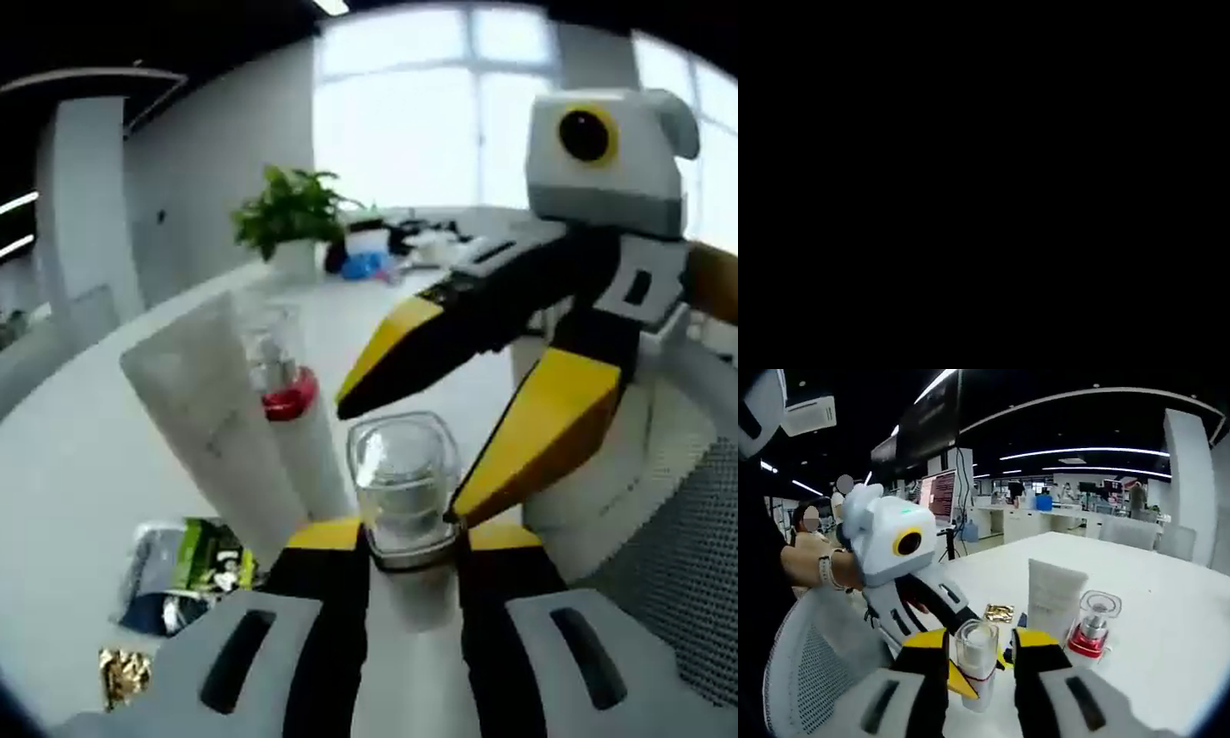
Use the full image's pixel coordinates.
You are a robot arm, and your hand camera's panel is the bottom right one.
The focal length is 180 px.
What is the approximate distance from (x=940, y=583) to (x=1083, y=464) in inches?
233.36

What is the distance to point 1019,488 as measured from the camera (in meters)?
4.15

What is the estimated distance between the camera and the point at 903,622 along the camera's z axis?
12.8cm

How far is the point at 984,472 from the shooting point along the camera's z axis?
18.005 ft

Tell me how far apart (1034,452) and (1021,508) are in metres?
2.72

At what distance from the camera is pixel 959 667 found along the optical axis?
0.12 m

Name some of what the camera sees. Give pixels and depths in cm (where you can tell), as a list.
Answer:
- white tube [1054, 597]: 15.1 cm
- gold sachet [999, 612]: 38.4 cm
- white mesh chair [809, 682]
- red-collared bottle [1091, 628]: 12.4 cm

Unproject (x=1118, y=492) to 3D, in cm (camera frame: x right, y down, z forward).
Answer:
(352.3, -156.3, 350.6)

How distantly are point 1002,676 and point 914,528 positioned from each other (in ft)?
0.79

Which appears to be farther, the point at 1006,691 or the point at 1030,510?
the point at 1030,510

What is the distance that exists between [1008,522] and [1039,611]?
309.5 cm

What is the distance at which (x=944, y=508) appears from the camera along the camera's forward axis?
72.2 cm

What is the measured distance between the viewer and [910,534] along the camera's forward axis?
0.13 m

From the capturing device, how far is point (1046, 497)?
2.80 meters

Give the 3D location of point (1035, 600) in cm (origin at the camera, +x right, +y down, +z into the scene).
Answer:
(5.1, 4.6, 16.6)

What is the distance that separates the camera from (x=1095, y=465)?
13.564 ft

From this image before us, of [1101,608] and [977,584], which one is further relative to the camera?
[977,584]

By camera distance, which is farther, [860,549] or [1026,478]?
[1026,478]
